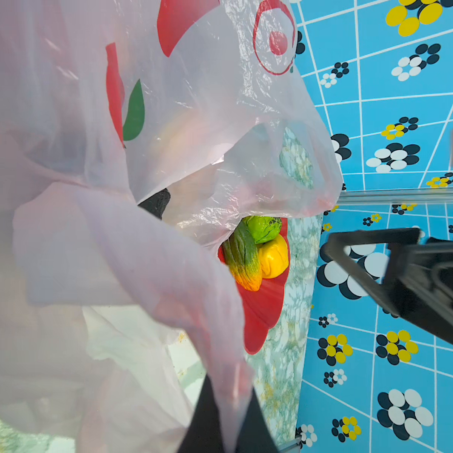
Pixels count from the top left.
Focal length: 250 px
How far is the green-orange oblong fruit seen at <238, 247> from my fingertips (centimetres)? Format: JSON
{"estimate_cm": 28.9}
